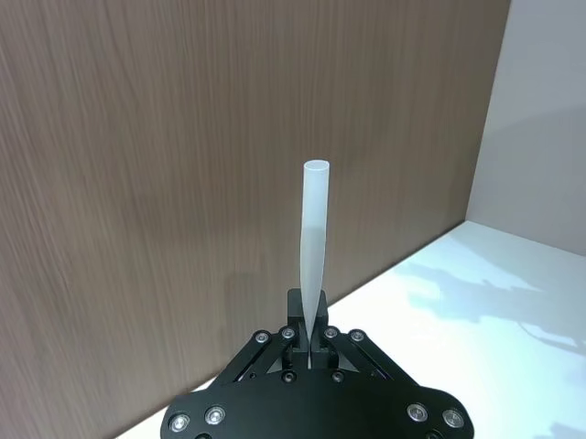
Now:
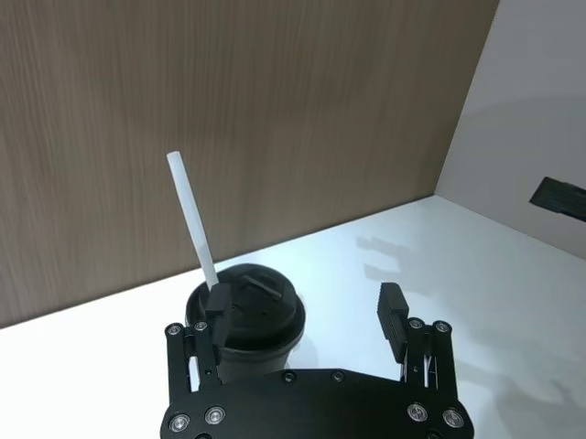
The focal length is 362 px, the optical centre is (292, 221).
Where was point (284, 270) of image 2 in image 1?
hidden
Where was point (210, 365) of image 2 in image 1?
on the gripper
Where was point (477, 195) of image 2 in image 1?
[513, 215]
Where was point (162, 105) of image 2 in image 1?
[180, 212]
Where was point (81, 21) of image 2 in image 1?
[83, 152]
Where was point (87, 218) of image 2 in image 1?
[114, 346]
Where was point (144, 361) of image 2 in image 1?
out of view
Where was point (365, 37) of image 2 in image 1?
[381, 85]
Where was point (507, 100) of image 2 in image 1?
[533, 114]
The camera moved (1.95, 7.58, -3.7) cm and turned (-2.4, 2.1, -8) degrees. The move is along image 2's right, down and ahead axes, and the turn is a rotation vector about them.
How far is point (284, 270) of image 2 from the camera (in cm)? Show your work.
Same point in image 1: hidden, so can't triangulate
Estimated depth ≈ 48.5 cm
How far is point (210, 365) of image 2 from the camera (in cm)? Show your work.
Same point in image 1: it moves with the camera, so can't triangulate
Estimated depth ≈ 14.5 cm
